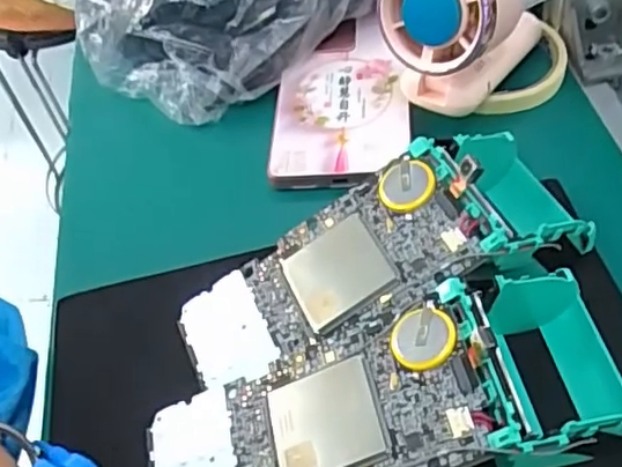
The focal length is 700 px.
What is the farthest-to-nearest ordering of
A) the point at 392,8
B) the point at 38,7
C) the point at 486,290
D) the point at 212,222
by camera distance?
the point at 38,7 → the point at 212,222 → the point at 392,8 → the point at 486,290

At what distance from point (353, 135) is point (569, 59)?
13.9 cm

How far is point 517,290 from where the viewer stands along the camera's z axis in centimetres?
26.2

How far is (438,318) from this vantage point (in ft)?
0.83

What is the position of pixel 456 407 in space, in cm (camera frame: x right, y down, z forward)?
(5.0, 6.0, 23.5)

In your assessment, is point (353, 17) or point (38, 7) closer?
point (353, 17)

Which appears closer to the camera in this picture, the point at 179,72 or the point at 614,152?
the point at 614,152

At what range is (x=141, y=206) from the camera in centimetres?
46.4

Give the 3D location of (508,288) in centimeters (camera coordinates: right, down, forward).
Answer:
(7.6, 2.1, 26.1)

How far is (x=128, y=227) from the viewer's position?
0.47 meters

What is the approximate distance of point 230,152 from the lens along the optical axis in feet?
1.40

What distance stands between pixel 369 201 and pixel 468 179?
0.150 ft

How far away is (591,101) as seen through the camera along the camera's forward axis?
0.39 meters

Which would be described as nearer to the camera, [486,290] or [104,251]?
[486,290]

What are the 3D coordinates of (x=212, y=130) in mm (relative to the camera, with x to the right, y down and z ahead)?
(-57, -61, 424)

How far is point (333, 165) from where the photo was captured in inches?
14.57

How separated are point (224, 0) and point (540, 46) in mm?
187

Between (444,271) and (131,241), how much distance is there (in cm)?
26.9

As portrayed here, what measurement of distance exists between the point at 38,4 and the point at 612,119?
910 mm

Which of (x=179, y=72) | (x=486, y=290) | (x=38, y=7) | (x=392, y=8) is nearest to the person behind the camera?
(x=486, y=290)

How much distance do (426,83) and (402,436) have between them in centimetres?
19.9

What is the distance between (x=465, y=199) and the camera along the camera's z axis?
0.921ft

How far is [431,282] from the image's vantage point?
10.58 inches
